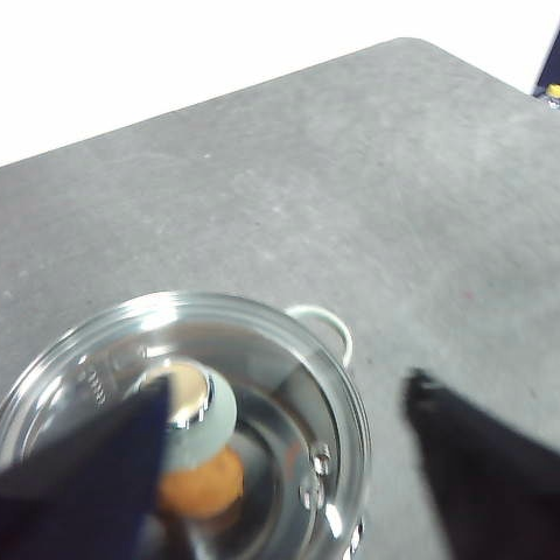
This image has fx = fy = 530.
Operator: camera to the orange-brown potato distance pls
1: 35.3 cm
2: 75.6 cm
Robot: 1: 35.3 cm
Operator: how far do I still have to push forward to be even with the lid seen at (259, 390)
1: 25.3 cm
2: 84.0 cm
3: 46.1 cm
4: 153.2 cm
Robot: 1: 25.3 cm
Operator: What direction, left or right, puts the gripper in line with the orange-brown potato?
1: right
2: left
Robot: 2: left
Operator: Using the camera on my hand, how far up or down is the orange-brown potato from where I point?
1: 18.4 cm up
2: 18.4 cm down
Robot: 2: 18.4 cm down
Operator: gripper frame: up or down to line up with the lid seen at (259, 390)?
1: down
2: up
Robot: 1: down
